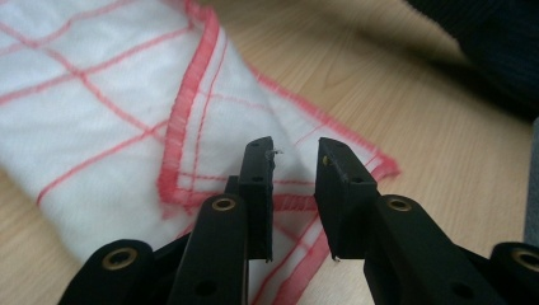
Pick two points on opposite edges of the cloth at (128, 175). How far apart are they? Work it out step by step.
Actual size ≈ 13.0 cm
Opposite edges: (69, 247), (233, 50)
Size in the image = √((233 - 69)² + (247 - 50)²) = 256 px
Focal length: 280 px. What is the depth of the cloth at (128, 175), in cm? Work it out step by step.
Depth = focal length × actual size / size in the image = 280 × 13.0 / 256 = 14.2 cm
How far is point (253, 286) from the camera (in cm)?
10.7
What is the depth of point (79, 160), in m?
0.121
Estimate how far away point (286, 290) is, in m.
0.108
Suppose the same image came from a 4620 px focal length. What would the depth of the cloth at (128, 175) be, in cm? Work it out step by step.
Depth = focal length × actual size / size in the image = 4620 × 13.0 / 256 = 234.6 cm
